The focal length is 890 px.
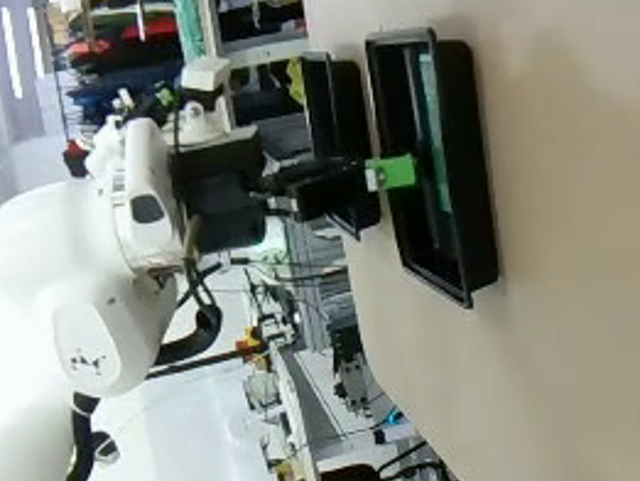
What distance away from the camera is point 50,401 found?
0.716 m

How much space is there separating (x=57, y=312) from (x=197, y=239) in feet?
0.407

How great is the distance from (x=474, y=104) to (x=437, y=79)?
0.030 meters

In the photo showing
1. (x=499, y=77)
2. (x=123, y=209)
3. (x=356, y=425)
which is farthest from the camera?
(x=356, y=425)

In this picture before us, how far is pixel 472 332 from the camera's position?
67.7 centimetres

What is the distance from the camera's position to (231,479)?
2824 mm

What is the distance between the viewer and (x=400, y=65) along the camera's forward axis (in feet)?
2.174

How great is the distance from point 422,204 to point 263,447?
222.8cm

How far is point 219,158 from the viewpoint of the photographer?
65.1 cm

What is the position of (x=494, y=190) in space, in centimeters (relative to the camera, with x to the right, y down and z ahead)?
(11.3, -3.3, 56.8)

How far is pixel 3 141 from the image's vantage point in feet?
23.633

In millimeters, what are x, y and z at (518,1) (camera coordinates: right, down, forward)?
(106, -134, 470)

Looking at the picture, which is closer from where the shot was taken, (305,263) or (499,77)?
(499,77)

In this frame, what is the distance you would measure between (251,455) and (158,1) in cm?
225.5

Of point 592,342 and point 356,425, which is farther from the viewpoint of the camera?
point 356,425

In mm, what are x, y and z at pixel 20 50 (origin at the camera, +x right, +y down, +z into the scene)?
(-2612, -1628, 7251)

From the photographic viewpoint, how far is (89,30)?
4163 millimetres

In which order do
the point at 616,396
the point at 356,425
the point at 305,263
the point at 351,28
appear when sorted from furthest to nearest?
the point at 356,425
the point at 305,263
the point at 351,28
the point at 616,396

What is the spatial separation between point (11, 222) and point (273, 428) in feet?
7.256

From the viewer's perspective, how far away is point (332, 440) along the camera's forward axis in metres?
3.067

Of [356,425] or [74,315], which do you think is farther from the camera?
[356,425]

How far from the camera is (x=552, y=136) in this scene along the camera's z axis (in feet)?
1.526

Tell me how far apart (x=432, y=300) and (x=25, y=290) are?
0.342 meters
